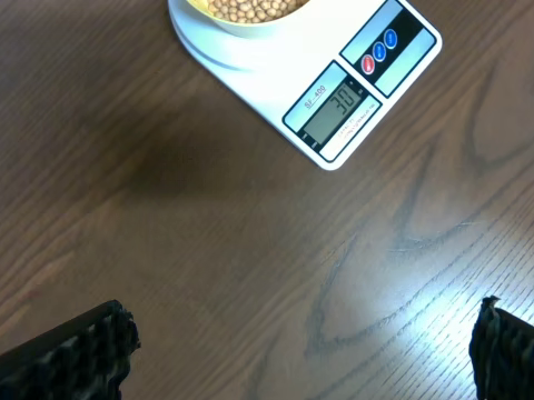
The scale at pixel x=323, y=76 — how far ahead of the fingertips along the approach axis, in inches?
Roughly 9.5 in
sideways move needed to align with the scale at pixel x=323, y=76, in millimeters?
14 mm right
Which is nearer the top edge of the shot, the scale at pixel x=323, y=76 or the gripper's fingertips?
The scale at pixel x=323, y=76
